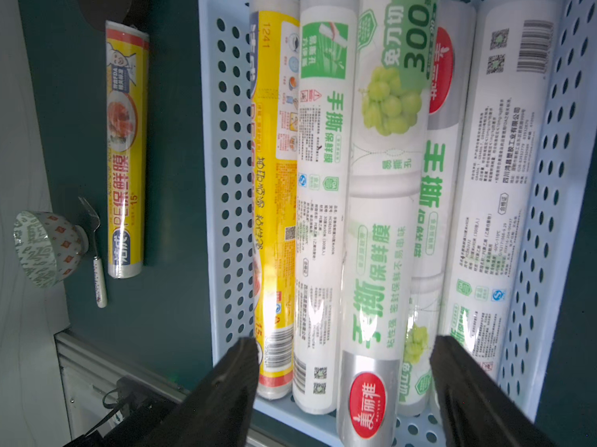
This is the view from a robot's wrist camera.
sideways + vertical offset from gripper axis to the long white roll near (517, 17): right 10.7 cm / up 11.2 cm
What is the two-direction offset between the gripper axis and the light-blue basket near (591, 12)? right 12.6 cm / up 11.0 cm
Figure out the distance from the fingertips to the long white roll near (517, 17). approximately 20.4 cm
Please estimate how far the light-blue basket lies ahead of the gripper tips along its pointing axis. approximately 10.3 cm
